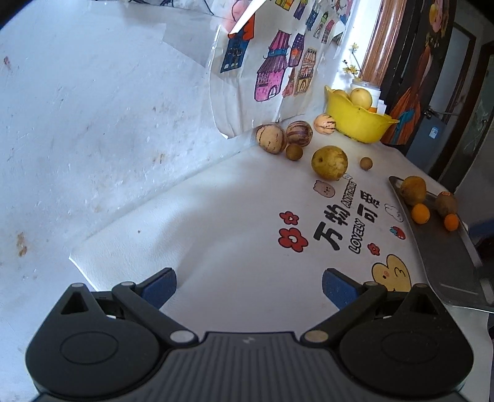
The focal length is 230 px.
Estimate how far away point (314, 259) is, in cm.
20.3
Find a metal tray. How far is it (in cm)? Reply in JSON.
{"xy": [444, 256], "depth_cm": 25.8}
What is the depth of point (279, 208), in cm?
24.6
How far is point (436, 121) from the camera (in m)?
1.32
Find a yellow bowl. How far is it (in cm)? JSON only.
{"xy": [354, 121], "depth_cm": 47.6}
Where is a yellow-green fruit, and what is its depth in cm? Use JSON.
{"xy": [328, 162], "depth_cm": 28.8}
